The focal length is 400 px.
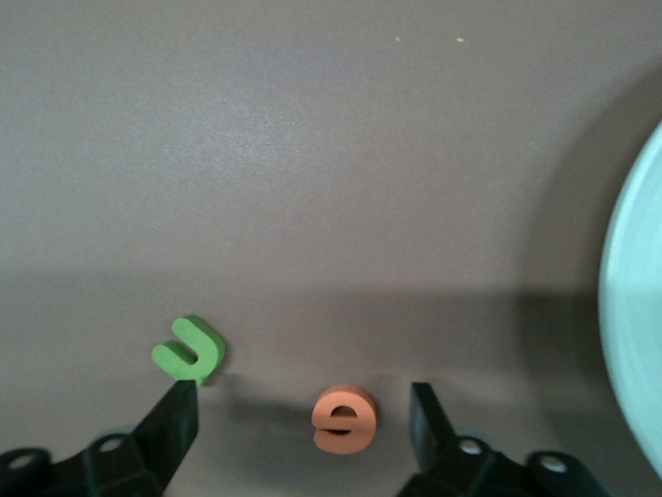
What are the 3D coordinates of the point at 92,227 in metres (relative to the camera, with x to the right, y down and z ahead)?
(-0.102, -0.010, 0.169)

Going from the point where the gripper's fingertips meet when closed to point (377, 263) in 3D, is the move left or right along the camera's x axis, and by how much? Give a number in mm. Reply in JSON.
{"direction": "right", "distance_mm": 28}

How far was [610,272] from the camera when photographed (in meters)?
0.125

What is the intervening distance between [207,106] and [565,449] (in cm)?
19.7

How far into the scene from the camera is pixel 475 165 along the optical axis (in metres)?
0.154

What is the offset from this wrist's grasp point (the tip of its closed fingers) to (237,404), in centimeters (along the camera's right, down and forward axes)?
(-3.0, 0.5, 0.4)

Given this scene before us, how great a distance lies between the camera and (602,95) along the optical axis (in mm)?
148

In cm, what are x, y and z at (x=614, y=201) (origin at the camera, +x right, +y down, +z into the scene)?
(10.6, -1.8, 14.9)

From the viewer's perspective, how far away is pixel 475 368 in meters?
0.158

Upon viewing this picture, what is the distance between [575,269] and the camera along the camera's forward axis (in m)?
0.151

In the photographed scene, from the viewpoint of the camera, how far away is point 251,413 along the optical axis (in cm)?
16.7

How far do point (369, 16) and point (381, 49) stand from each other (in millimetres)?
14

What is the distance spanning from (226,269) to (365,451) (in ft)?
0.310

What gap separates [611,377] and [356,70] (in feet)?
0.459

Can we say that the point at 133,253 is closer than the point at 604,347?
No

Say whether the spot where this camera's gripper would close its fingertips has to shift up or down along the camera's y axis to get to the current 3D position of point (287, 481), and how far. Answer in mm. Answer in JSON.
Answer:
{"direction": "down", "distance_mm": 38}

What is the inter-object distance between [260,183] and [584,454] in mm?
166

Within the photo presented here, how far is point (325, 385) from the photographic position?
0.537 feet

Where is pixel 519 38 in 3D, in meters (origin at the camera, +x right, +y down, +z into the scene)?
(0.070, -0.080, 0.150)

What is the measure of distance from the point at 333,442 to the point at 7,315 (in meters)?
0.152

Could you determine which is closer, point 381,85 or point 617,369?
point 617,369

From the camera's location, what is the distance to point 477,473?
9.7cm

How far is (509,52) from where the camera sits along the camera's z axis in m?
0.151

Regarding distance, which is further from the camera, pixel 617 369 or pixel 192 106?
pixel 192 106

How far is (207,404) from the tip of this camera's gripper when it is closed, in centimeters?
4.3
